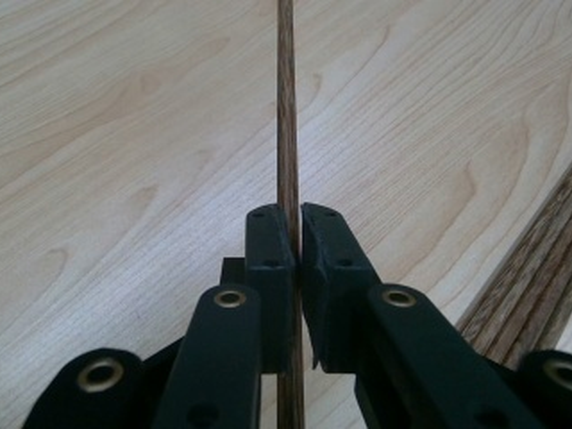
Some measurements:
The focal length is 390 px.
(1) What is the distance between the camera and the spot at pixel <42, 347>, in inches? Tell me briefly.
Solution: Roughly 6.0in.
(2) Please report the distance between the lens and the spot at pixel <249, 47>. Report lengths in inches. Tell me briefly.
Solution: Depth: 9.2in.
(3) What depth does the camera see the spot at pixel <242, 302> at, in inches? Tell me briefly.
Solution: About 2.8in from the camera.
